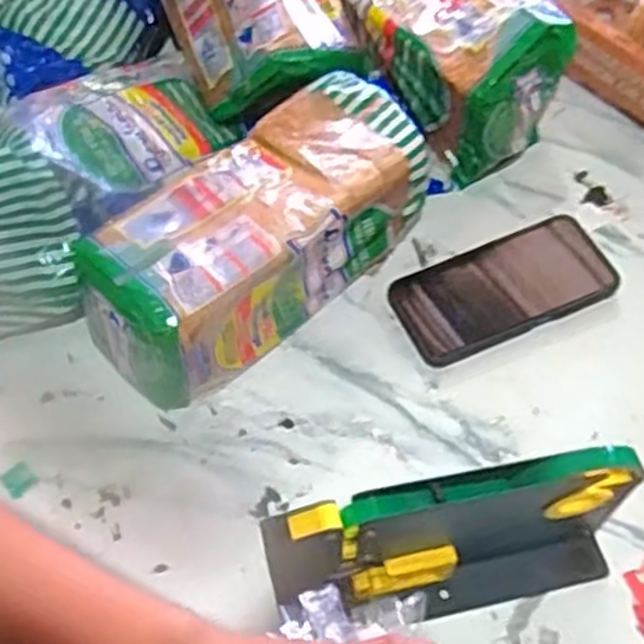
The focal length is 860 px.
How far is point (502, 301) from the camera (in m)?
0.664
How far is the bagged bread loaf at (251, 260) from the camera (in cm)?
65.2
